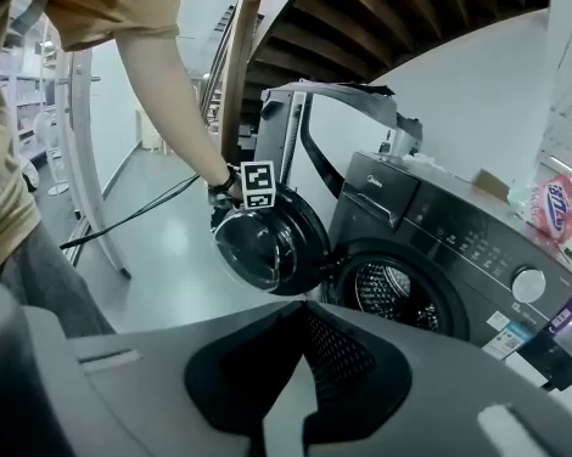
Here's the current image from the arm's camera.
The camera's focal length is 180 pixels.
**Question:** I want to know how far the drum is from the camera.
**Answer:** Roughly 60.2 centimetres

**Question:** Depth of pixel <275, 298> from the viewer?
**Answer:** Roughly 105.0 centimetres

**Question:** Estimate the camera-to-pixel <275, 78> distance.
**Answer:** Roughly 146.6 centimetres

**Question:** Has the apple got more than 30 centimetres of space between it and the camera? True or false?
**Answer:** Not in the image

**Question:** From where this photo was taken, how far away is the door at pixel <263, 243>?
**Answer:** Roughly 58.1 centimetres

